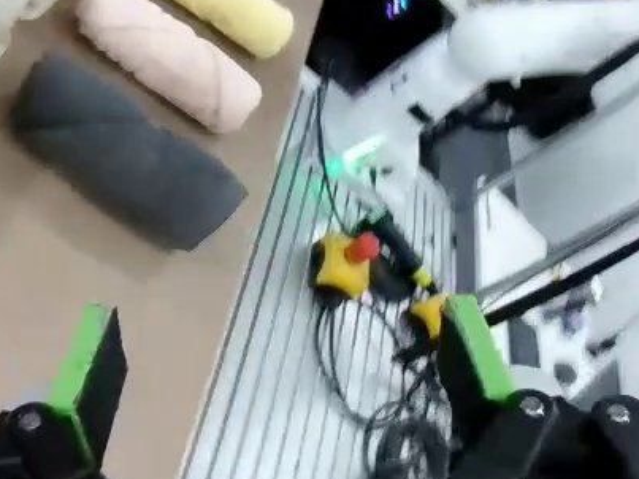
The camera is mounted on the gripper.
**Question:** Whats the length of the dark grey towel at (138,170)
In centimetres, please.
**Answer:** 20.6

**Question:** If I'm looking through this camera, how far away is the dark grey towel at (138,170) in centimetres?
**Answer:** 46.8

